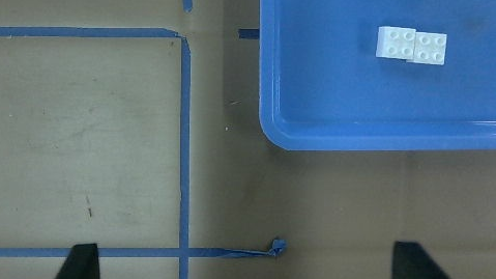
The block near column 396, row 43: left or right of the hand? Answer: Right
Vertically, in the gripper's view, how far is the block near column 396, row 43 from the jaws' center line? Answer: Up 0.055 meters
